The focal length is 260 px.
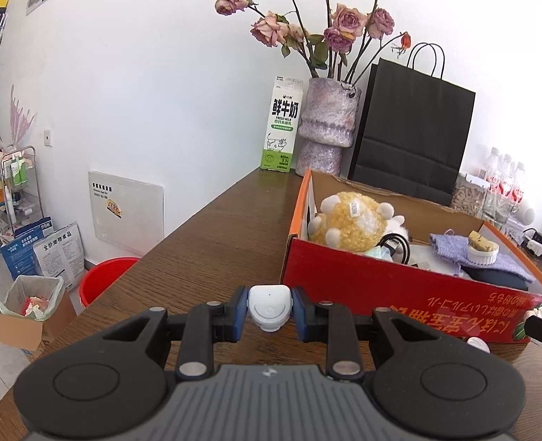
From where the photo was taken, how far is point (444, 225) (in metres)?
0.367

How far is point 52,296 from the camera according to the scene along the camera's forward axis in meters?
0.600

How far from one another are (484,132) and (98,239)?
155.4cm

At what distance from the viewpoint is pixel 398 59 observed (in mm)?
532

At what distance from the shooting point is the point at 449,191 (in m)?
0.527

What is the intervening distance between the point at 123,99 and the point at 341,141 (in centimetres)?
76.2

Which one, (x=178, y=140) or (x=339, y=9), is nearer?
(x=339, y=9)

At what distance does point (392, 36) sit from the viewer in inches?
20.23

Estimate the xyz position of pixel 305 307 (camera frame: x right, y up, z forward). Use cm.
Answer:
(1.4, -3.6, 10.4)

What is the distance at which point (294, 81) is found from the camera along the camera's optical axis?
57.3 cm

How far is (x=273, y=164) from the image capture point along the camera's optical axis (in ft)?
2.085

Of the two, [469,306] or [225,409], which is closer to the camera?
[225,409]

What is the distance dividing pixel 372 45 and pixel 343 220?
593 mm

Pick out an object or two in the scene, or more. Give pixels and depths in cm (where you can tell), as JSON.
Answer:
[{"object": "red cardboard box", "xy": [396, 291], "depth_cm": 17.4}, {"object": "purple cloth", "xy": [445, 244], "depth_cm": 25.8}, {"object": "small white plastic case", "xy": [269, 302], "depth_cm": 12.0}, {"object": "white bottle cap", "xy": [478, 344]}, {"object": "red bucket", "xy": [104, 277], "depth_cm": 84.9}, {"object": "white ramekin", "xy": [483, 256], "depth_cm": 21.0}]

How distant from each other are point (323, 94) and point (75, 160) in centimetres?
108.0

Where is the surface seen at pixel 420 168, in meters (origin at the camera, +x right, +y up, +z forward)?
(0.349, 0.122, 0.534)

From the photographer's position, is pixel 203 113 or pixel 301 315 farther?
pixel 203 113

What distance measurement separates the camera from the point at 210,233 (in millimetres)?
315
